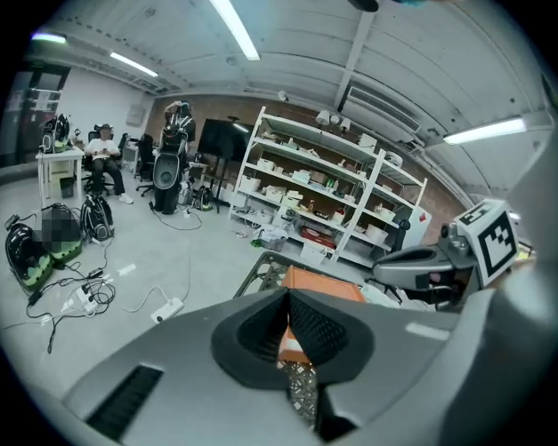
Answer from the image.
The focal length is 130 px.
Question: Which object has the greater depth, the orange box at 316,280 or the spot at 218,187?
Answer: The spot at 218,187 is more distant.

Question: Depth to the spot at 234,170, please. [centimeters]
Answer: That's 276.0 cm.

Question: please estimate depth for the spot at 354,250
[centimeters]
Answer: I'd say 254.2 cm.

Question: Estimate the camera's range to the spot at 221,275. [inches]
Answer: Estimated at 45.8 in.

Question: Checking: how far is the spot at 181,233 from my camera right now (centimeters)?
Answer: Somewhere near 148.4 cm.

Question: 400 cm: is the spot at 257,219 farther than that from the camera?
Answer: Nope.

